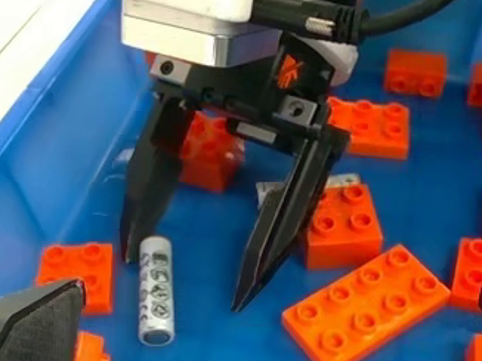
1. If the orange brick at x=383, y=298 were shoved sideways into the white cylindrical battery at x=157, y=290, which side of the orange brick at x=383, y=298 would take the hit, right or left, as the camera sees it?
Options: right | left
left
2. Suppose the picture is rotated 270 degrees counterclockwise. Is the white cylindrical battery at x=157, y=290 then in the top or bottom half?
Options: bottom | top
top
